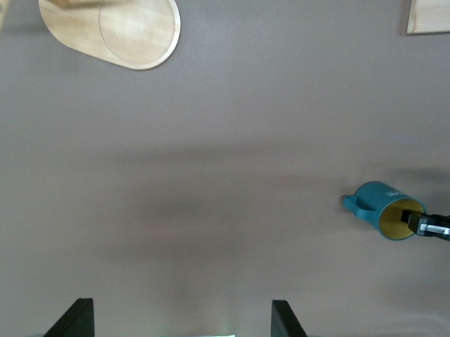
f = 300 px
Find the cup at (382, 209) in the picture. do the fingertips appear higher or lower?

lower

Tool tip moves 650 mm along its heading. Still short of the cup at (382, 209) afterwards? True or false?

false

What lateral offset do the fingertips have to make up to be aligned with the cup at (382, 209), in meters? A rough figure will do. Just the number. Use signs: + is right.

0.30

